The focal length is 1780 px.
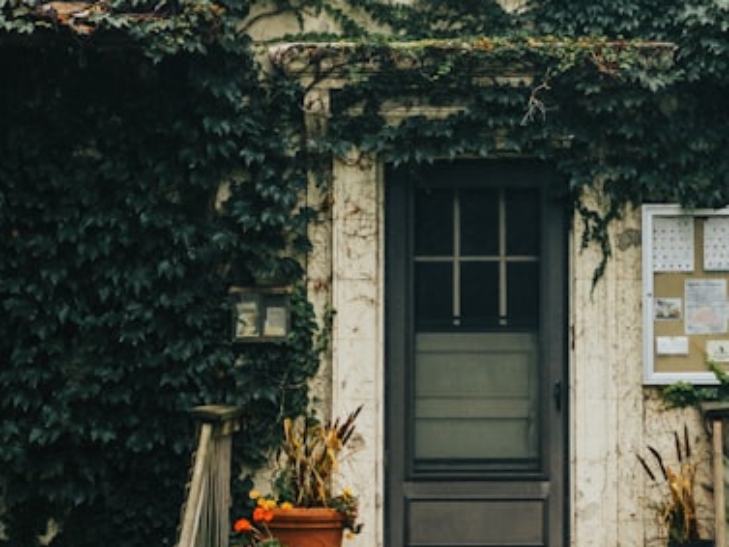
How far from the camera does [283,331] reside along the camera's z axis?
9.24 metres

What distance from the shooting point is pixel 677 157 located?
9.25 meters

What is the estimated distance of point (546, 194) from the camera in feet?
31.0

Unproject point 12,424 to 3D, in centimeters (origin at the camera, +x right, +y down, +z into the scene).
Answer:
(-177, 76, 912)

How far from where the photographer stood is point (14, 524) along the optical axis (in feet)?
30.3

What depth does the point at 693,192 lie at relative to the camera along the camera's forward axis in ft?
30.2

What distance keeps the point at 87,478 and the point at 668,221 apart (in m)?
3.27

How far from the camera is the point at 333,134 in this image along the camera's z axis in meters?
9.43

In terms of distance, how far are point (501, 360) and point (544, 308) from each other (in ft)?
1.19

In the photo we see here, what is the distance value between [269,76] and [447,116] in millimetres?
955

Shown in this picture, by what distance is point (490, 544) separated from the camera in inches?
370

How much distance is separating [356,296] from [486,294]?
27.8 inches

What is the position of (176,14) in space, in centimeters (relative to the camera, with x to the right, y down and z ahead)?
(-95, -133, 920)

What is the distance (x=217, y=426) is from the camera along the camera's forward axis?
28.6 ft

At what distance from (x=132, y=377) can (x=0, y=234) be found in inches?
39.5

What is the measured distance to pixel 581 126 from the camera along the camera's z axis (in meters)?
9.31

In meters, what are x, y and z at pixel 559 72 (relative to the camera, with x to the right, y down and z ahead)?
(1.01, -1.04, 9.17)

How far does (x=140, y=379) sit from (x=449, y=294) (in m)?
1.69
